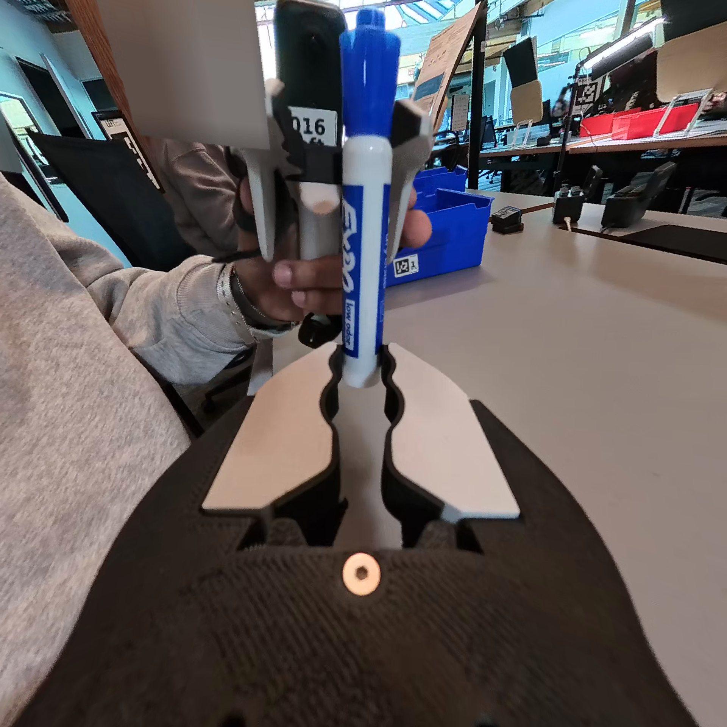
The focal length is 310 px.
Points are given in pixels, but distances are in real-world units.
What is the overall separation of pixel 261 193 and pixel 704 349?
37.9 centimetres

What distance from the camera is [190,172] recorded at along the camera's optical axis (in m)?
0.785

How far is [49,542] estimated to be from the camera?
0.190 m

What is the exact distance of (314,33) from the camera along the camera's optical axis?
0.179m

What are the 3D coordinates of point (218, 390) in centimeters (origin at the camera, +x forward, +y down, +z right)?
(148.3, 13.3, -70.6)

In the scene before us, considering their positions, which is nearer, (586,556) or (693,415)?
(586,556)

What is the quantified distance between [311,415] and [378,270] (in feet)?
0.192

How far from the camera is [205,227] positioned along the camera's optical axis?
0.848 meters

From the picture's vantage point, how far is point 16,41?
3.330m

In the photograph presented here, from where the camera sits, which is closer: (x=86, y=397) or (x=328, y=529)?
(x=328, y=529)

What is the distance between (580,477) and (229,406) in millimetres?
1519

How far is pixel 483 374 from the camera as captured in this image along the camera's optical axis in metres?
0.296

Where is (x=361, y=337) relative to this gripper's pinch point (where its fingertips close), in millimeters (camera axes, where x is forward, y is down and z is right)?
(-20, -4, 0)

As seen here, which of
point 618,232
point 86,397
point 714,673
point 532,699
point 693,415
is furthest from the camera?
point 618,232

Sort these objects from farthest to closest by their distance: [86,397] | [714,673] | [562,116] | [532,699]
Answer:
[562,116] → [86,397] → [714,673] → [532,699]

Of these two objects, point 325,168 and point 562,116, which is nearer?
point 325,168

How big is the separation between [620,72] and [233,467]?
11.592 ft

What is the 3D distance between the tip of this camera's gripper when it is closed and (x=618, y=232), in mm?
633

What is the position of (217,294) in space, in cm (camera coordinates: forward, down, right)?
(26.5, -6.0, -12.7)

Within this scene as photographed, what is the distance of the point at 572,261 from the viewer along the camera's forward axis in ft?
1.550

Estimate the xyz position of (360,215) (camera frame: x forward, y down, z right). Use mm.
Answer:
(101, -49, -1)

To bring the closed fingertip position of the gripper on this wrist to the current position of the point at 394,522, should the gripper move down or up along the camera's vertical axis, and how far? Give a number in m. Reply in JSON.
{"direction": "down", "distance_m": 0.109}

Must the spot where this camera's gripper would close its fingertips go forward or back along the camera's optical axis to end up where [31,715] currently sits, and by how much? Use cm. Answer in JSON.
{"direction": "back", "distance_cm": 10.6}

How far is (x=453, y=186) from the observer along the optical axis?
78.6 centimetres

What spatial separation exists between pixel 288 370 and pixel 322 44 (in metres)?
0.208

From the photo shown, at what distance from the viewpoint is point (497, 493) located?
0.068 m

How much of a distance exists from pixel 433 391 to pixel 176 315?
10.58 inches
